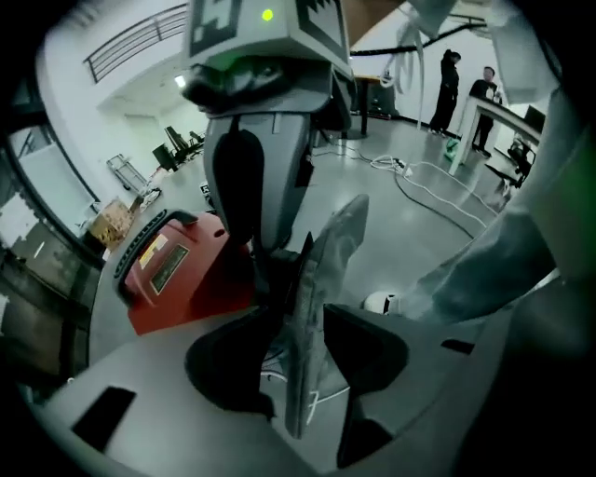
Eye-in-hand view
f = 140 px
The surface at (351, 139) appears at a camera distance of one hundred fifty-three centimetres.
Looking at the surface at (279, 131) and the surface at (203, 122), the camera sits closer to the surface at (279, 131).
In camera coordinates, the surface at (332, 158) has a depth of one hundred twenty centimetres.
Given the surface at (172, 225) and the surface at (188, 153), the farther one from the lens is the surface at (188, 153).
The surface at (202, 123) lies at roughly four hundred eighty-two centimetres from the camera.
